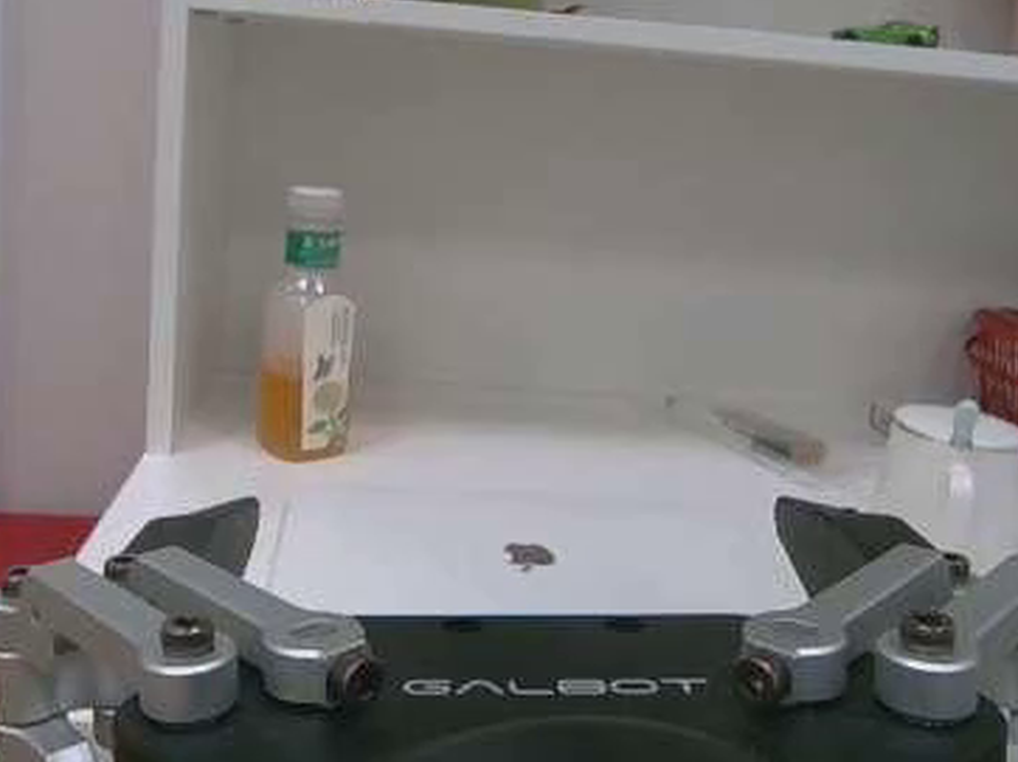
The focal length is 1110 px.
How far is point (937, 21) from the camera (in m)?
1.04
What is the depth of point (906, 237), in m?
1.07
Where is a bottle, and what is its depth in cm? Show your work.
Pixel: (310, 321)
Edges: (299, 460), (317, 188)
Size in pixels = √((317 - 299)² + (460 - 188)²) = 273 px
Physical size ≈ 20.4 cm
Distance from the camera = focal length · physical size / size in pixels = 1110 · 20.4 / 273 = 82.9 cm
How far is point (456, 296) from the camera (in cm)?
106.0
